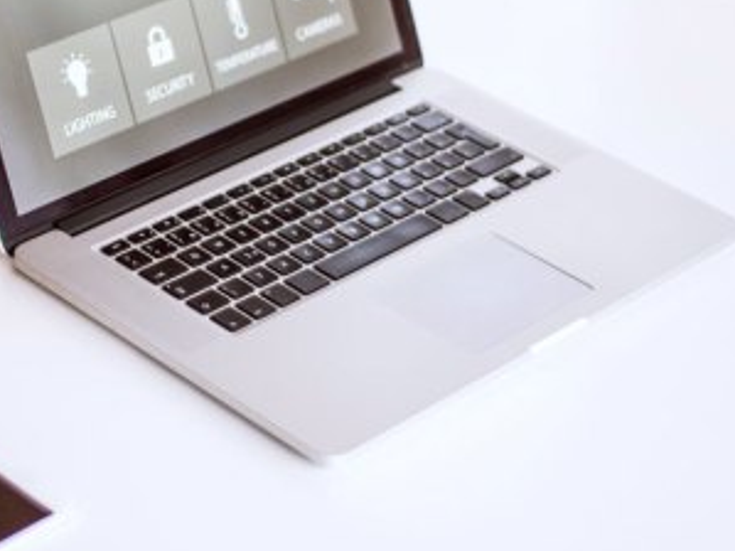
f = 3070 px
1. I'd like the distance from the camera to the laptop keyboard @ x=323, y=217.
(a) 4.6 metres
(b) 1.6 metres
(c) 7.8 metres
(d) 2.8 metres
b
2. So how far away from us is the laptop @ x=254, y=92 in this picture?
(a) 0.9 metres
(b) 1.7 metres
b
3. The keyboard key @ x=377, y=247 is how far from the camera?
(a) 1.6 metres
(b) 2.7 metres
a
